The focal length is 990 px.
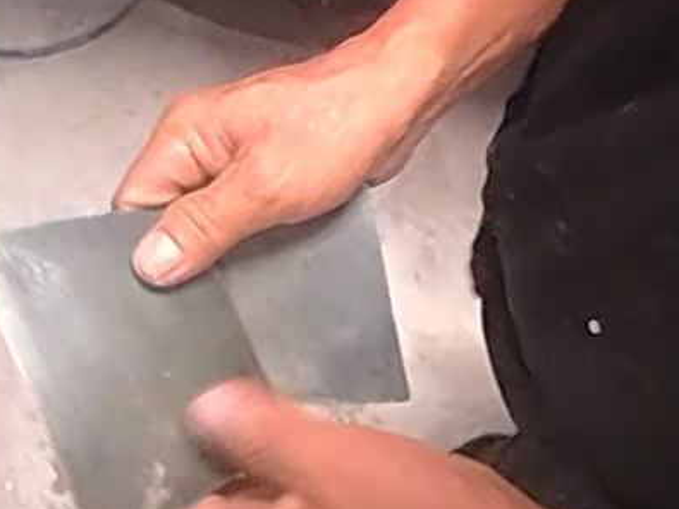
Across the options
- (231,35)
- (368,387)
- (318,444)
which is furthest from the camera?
(231,35)

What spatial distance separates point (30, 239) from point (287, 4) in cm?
122.1

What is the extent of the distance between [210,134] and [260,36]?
1.293m

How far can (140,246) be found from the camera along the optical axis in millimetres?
373

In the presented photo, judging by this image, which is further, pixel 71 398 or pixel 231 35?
pixel 231 35

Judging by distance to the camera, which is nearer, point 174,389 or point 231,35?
point 174,389

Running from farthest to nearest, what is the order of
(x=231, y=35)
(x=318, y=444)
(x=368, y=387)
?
(x=231, y=35) > (x=368, y=387) > (x=318, y=444)

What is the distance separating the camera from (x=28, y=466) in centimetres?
138.8

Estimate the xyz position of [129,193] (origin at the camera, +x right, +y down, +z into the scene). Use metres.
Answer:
(-0.081, -0.024, 0.380)

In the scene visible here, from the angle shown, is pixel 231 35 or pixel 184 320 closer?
pixel 184 320

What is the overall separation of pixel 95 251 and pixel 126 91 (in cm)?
125.5

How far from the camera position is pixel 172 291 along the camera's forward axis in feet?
1.233

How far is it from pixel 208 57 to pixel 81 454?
1.330 meters

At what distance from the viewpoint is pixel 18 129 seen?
5.018 feet

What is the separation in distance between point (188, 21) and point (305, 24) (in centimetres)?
19.2

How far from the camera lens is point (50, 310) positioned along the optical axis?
0.355m

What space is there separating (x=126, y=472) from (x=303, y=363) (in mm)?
81

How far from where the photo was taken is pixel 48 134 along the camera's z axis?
1.537 m

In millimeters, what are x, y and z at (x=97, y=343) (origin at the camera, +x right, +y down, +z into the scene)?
(-88, 32, 358)

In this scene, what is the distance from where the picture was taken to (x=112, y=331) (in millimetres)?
362

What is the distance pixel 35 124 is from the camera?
1536mm

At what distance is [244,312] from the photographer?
0.391 m

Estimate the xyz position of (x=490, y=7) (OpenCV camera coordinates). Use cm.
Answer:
(6.1, -10.0, 39.9)
